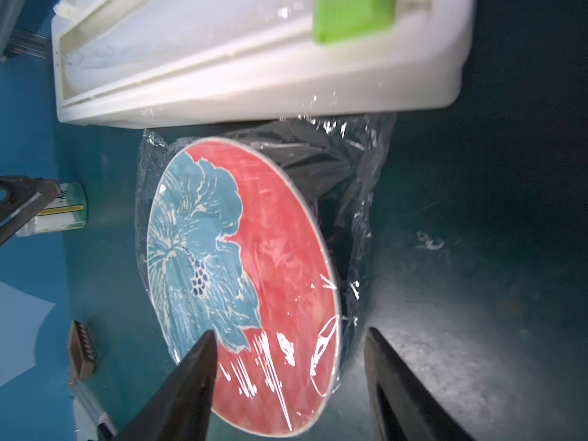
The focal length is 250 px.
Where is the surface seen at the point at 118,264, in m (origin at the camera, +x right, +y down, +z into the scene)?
(-0.277, 0.064, 0.379)

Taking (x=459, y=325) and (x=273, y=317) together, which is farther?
(x=273, y=317)

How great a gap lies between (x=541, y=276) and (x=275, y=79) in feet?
0.456

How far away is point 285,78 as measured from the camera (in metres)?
0.090

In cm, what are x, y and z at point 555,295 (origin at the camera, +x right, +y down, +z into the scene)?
(11.3, 3.0, 11.3)

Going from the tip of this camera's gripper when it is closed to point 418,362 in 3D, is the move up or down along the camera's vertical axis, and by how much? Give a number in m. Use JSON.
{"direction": "down", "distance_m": 0.028}

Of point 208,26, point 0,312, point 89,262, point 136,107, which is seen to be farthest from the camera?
point 0,312

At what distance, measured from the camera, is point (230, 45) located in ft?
0.310

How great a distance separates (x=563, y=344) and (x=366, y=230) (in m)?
0.094

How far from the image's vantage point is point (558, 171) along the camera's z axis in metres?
0.108

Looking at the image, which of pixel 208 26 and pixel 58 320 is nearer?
pixel 208 26

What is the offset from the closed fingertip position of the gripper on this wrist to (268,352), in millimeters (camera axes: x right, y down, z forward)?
(-15, 41, 85)

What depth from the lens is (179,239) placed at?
22.6 centimetres

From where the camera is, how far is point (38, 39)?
492 millimetres

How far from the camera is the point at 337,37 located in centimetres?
7.2

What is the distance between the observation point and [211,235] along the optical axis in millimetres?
203

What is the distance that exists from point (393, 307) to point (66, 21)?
333 millimetres

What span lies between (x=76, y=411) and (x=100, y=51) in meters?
0.828

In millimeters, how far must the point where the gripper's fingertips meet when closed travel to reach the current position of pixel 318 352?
64

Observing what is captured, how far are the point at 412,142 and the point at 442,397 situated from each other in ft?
0.428

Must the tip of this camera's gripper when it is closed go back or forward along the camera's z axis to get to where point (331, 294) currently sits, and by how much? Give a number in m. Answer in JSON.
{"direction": "forward", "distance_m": 0.041}

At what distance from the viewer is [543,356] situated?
11.8 centimetres

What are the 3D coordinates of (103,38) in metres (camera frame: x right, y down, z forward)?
(-0.139, -0.124, 0.170)

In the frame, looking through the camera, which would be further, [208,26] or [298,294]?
[298,294]

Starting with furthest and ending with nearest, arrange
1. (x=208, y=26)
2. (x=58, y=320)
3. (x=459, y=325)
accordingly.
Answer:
(x=58, y=320) → (x=459, y=325) → (x=208, y=26)

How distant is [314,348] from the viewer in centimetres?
15.4

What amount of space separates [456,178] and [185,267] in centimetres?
21.9
